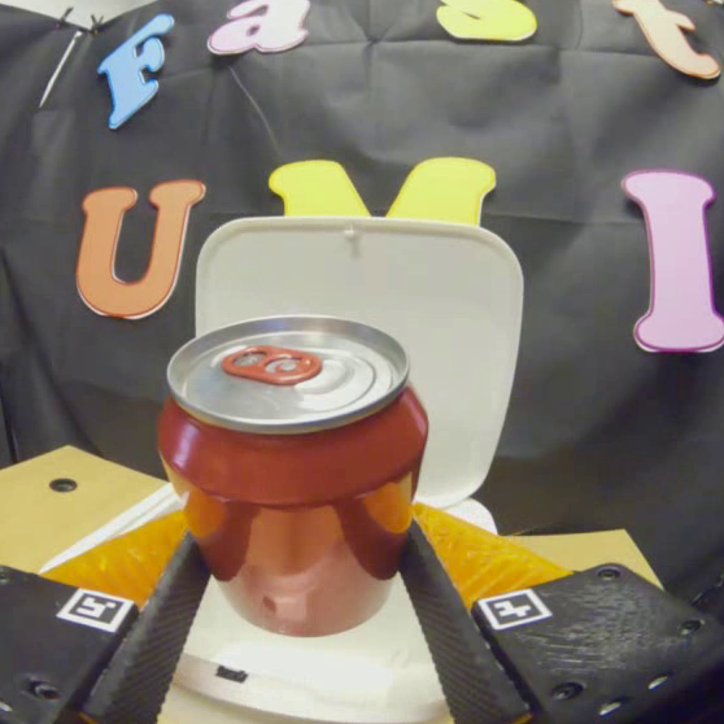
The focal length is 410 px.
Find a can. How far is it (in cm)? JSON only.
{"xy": [295, 424], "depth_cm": 7.6}
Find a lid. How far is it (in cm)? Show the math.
Position in the image: (278, 373)
Edge pixels: (166, 374), (406, 374)
Size in pixels = 406 - 166 = 240 px
Actual size ~ 5.5 cm
Distance from the camera = focal length * actual size / size in pixels = 410 * 5.5 / 240 = 9.4 cm
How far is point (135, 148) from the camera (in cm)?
77.2
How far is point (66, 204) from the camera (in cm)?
82.2
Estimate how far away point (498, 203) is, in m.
0.54
